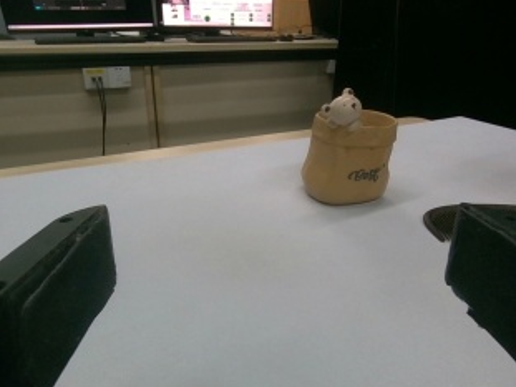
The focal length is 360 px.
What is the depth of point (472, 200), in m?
0.365
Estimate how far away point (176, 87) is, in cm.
150.2
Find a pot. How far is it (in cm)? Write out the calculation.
Pixel: (349, 160)
Endpoints: (338, 205), (361, 104)
Span in the image = sqrt((361 - 338)^2 + (205 - 104)^2) = 104 px
Actual span: about 9.4 cm
Distance from the camera = focal length * actual span / span in the image = 360 * 9.4 / 104 = 32.5 cm
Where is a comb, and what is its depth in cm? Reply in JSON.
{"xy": [443, 220], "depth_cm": 32.2}
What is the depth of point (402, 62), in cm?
125.4
